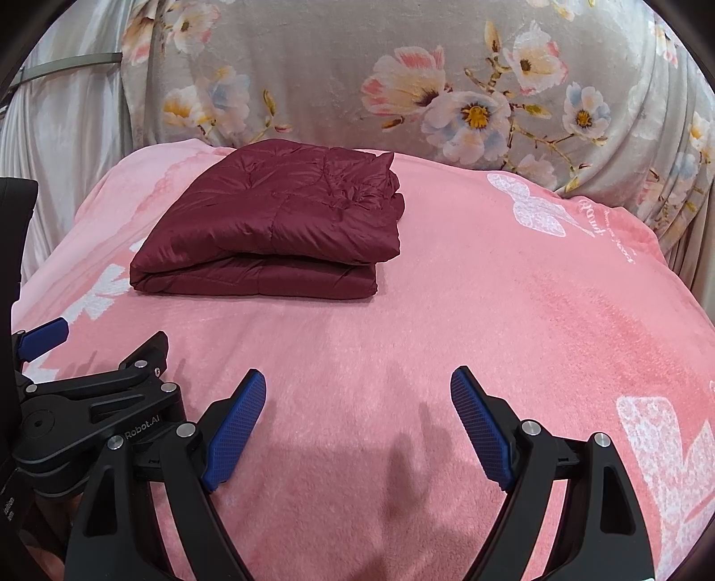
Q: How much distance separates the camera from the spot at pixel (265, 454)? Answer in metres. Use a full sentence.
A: The spot at pixel (265, 454) lies at roughly 0.124m from the camera.
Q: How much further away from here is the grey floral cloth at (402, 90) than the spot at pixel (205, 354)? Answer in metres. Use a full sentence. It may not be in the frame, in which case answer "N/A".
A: Compared with the spot at pixel (205, 354), the grey floral cloth at (402, 90) is farther from the lens by 0.285m.
